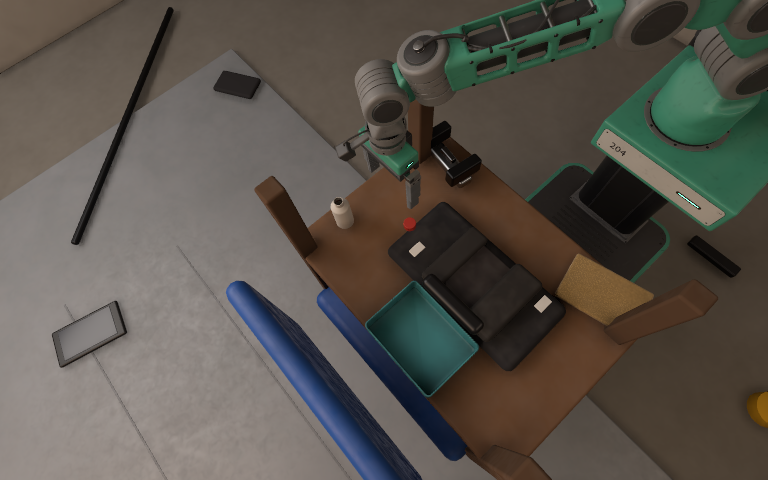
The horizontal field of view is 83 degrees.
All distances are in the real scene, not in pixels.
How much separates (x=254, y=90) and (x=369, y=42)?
662 millimetres

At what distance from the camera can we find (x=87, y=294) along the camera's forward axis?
1837mm

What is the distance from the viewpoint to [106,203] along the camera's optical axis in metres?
2.002

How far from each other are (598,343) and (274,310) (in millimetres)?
698

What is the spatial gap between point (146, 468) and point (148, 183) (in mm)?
1213

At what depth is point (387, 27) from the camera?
233.8 centimetres

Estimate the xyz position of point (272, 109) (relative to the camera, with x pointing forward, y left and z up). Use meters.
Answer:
(2.148, 0.554, 0.649)

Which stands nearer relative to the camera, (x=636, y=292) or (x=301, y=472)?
(x=636, y=292)

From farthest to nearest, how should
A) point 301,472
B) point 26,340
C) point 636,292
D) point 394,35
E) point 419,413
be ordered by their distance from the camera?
1. point 394,35
2. point 26,340
3. point 301,472
4. point 419,413
5. point 636,292

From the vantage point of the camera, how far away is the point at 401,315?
97.1 cm

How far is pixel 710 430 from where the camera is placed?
4.974 ft

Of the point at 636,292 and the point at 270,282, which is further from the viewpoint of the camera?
the point at 270,282

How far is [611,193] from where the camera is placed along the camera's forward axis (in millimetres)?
1429

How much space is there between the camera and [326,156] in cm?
202.3

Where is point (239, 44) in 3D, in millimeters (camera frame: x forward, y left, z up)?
(2361, 790, 1068)

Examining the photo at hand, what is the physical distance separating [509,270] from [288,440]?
3.627 ft

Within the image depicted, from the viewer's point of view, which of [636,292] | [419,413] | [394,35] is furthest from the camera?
[394,35]

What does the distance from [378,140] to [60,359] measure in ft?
5.750

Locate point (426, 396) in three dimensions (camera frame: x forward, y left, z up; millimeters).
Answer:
(863, -85, -313)

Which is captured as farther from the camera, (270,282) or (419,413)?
(270,282)

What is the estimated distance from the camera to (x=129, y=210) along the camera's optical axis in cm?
198.0

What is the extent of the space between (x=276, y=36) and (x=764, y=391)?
2690 mm

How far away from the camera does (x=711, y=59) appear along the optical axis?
70.9cm
